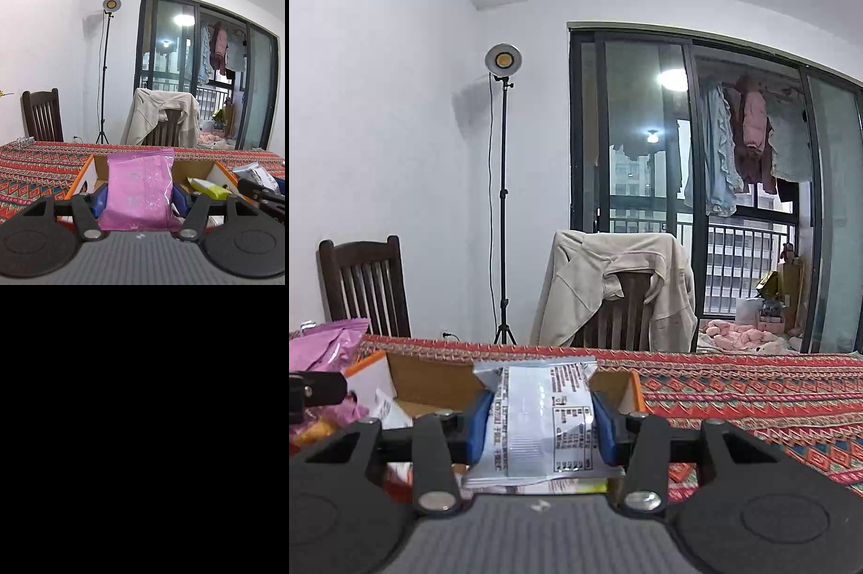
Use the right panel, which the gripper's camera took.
**How far does the white packet located at 545,414 lie from the point of view of this shot in meters?**
0.116 meters.

**How far does the table located at 751,400 lie from the point of view of this shot in meters?**
0.457 meters.

**How far does the spot at 340,529 lie from the point of view of this shot in meters?**
0.037 meters.

**How far does the spot at 486,60 lie from the point of view of this shot in meters?**
1.479 meters.

